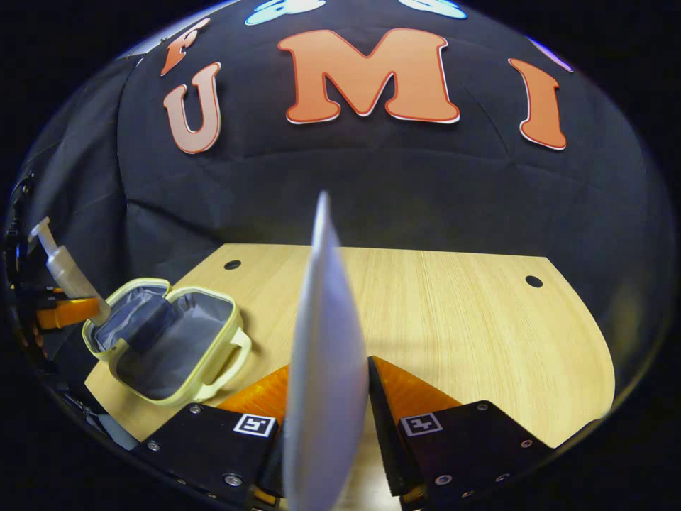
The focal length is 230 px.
how far past the suitcase at (170,347) is the surface at (411,165), depth-wise
4.5 in
Give me the range from the camera to the light wooden desk at (446,320).
15.1 in
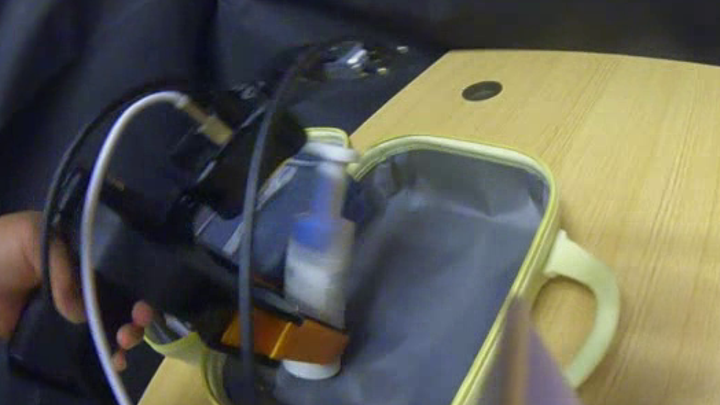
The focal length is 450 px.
how far past the surface at (471,323) is the surface at (657,103), depth-wise
3.7 in
Give me the range from the camera to the surface at (543,240).
10.7 in
